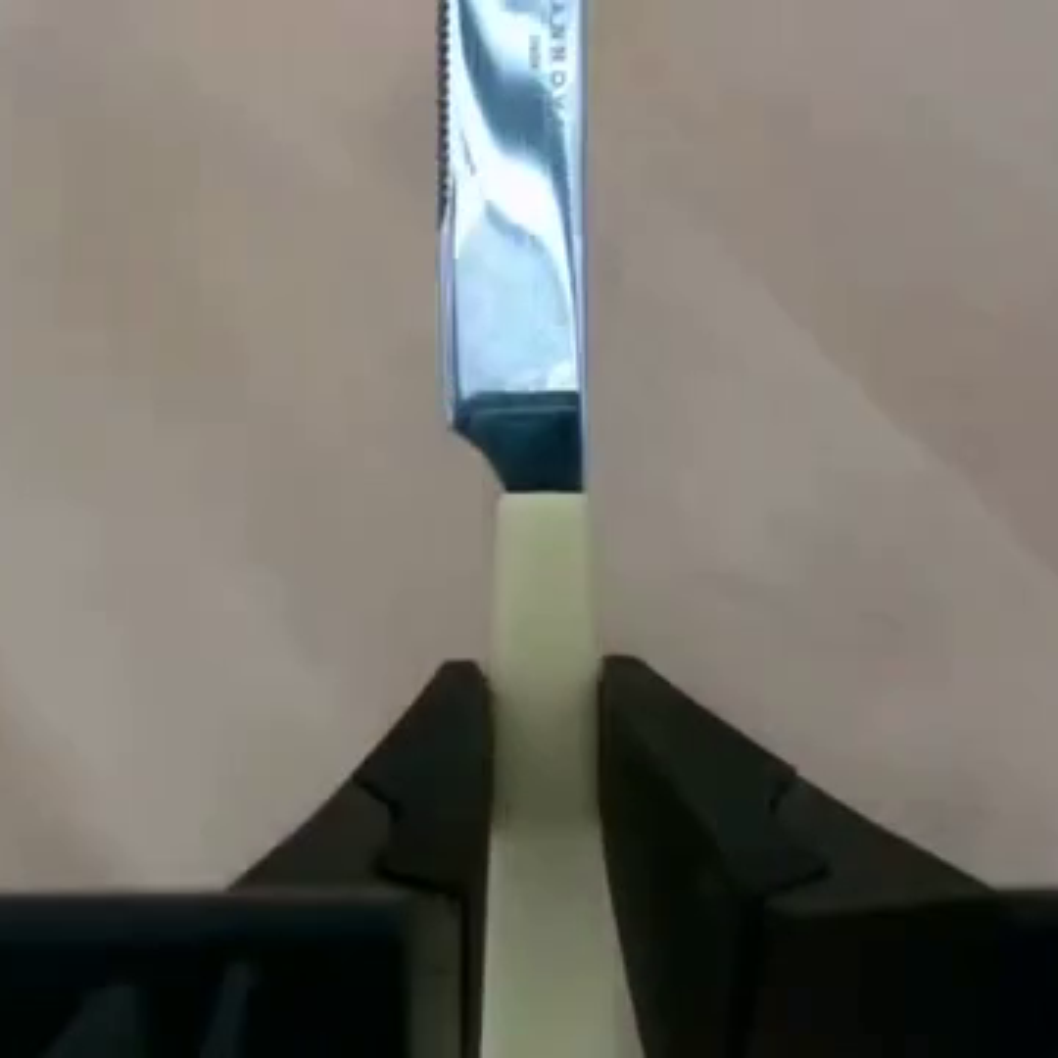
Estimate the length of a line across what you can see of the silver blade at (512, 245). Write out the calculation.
Real size ~ 1.4 cm
Edge pixels: (442, 245), (580, 245)
Size in pixels = 580 - 442 = 138 px
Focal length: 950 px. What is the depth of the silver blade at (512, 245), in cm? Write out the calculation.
Distance = focal length * real size / size in pixels = 950 * 1.4 / 138 = 9.6 cm
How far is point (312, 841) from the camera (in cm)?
6.4
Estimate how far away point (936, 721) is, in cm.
13.4
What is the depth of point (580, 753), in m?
0.10
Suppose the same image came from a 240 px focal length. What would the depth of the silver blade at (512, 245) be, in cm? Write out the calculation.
Distance = focal length * real size / size in pixels = 240 * 1.4 / 138 = 2.4 cm
